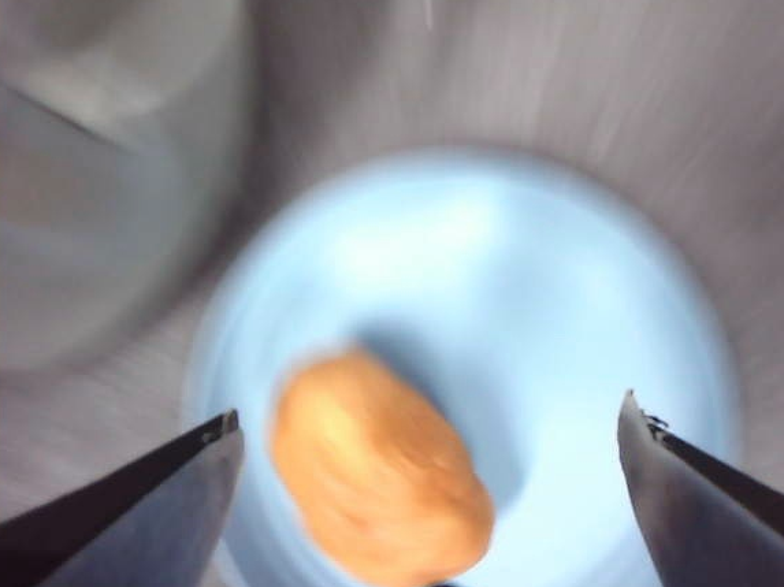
In image coordinates, the gripper lies on the following side of the light-blue plate near (494, 274): left.
Along the image's vertical axis, the orange-brown potato is displaced from the light-blue plate near (494, 274) in this direction: down.
Since the light-blue plate near (494, 274) won't move, the orange-brown potato must go to the right in the image to meet it.
